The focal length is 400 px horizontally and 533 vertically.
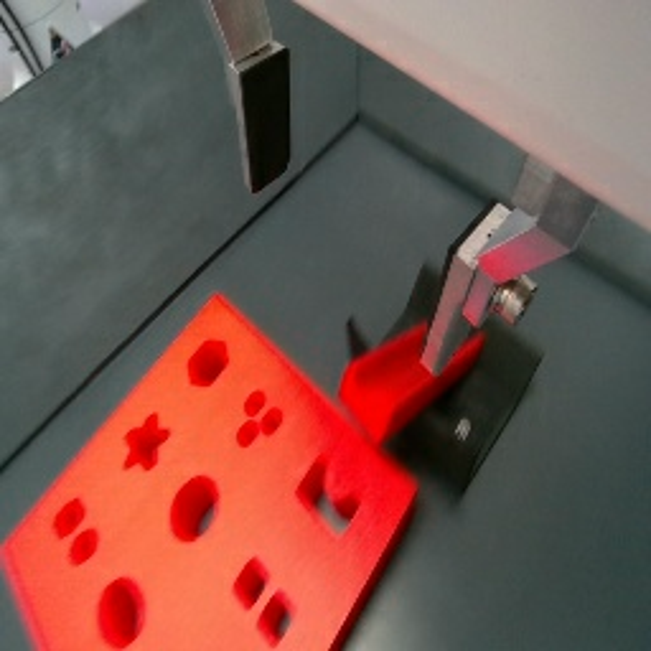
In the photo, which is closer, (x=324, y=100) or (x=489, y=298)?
(x=489, y=298)

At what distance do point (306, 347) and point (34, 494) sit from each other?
0.283 meters

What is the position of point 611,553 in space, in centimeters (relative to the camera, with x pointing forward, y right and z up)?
(28.7, 21.4, -12.3)

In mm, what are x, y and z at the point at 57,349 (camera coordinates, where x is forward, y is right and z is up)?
(409, -270, -17)

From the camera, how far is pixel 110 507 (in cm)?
30.9

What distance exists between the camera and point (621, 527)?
0.960 ft

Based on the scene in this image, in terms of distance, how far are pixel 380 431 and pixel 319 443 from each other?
0.071 m

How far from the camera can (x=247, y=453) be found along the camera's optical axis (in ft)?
1.018

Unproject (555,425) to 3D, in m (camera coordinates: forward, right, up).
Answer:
(0.331, 0.200, -0.062)

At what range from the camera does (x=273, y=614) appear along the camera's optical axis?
0.902 ft

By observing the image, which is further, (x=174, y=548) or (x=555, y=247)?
(x=174, y=548)

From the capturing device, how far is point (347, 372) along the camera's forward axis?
0.855 ft

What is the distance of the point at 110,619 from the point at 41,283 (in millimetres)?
260

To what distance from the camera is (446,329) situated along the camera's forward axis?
11.4cm

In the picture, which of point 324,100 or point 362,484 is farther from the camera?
point 324,100

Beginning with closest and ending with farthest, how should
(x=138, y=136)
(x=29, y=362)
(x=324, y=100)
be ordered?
(x=29, y=362), (x=138, y=136), (x=324, y=100)

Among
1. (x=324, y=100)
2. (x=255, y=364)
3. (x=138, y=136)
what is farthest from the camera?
(x=324, y=100)

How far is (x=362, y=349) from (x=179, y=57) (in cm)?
33.0

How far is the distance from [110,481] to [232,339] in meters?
0.130

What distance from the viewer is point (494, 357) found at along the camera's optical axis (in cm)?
34.4

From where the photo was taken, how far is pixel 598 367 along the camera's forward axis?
347mm

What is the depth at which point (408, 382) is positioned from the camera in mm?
269

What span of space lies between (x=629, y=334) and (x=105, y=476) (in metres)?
0.463
